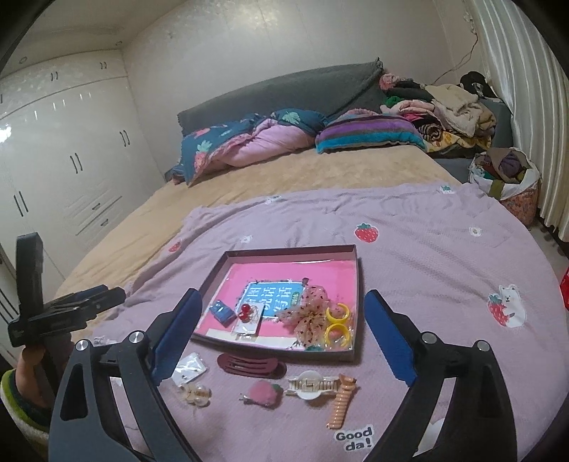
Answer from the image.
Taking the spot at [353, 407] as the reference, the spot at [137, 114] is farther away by 195 cm.
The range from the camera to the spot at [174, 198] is 127 cm.
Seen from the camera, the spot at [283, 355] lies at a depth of 29 cm.
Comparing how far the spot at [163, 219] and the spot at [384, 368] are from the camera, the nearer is the spot at [384, 368].
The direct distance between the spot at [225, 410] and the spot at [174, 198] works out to 129 cm.
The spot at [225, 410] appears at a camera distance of 23 cm.
